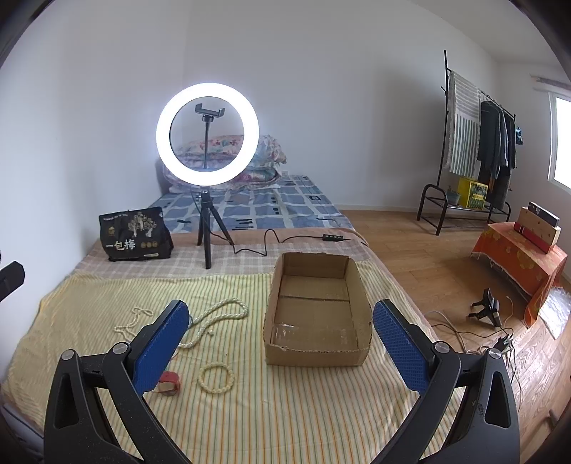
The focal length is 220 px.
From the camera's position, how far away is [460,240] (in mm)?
1448

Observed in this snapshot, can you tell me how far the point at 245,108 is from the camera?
1.413 ft

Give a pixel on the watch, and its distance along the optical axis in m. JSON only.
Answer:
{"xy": [170, 382], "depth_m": 0.235}

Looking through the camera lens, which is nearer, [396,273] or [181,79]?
[396,273]

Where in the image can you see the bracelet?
[216, 378]

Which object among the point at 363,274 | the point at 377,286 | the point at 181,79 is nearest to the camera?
the point at 377,286

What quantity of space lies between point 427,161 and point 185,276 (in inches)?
89.77

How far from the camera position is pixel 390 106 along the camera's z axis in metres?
1.52

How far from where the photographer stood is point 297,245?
676 millimetres

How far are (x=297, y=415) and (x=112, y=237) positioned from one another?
0.66 meters

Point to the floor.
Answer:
(482,328)

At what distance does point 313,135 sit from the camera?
163.6cm

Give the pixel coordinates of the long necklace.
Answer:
(218, 318)

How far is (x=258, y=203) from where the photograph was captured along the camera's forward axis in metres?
1.09

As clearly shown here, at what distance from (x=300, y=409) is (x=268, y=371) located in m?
0.09

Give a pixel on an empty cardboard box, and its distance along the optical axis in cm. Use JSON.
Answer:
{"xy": [316, 311], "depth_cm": 42.3}

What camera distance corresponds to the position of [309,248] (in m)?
0.66

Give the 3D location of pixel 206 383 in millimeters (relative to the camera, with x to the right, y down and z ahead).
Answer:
(-117, 228, 274)

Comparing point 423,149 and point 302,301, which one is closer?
point 302,301

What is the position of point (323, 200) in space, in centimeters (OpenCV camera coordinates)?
(23.0, -20.1, 117.6)

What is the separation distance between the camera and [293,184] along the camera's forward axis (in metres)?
1.47

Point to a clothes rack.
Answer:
(475, 136)

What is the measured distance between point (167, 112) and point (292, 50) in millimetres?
1517
